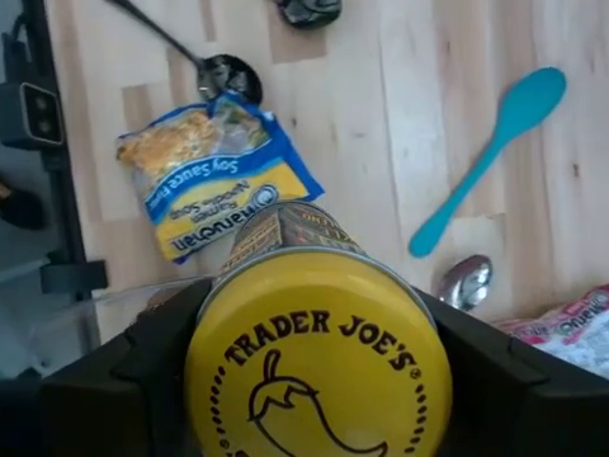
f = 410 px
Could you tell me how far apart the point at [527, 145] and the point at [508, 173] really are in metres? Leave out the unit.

0.027

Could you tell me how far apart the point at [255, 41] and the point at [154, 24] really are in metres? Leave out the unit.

0.087

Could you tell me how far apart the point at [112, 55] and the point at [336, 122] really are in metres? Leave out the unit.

0.200

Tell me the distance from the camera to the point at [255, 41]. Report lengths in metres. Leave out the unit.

0.342

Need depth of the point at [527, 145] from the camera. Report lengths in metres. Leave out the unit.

0.357

